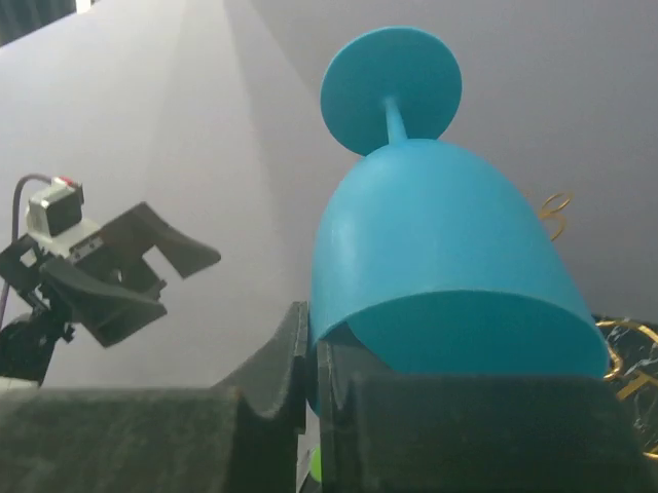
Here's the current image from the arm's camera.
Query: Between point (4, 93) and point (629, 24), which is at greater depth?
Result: point (4, 93)
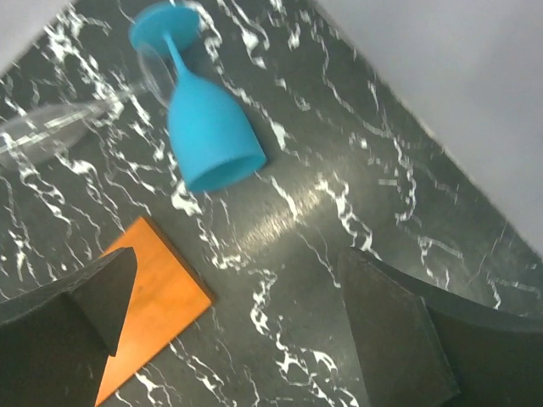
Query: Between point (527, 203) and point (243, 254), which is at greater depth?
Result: point (243, 254)
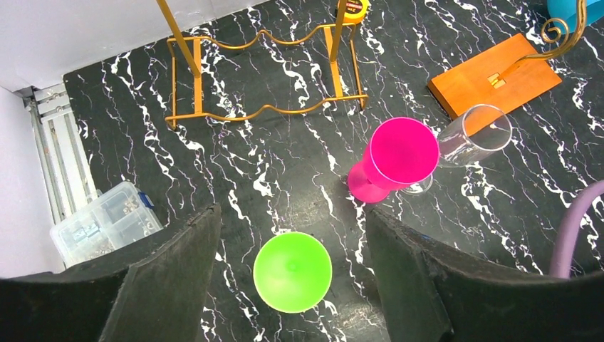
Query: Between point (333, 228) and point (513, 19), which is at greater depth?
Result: point (513, 19)
